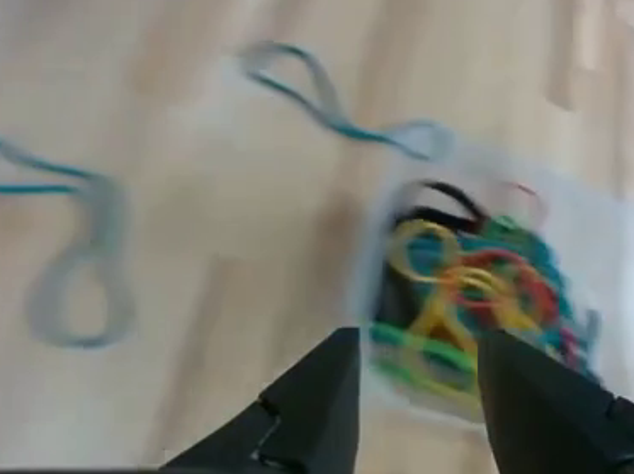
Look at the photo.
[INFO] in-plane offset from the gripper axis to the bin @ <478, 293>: right by 4 centimeters, down by 6 centimeters
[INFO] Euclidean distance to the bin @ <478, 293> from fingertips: 19 centimeters
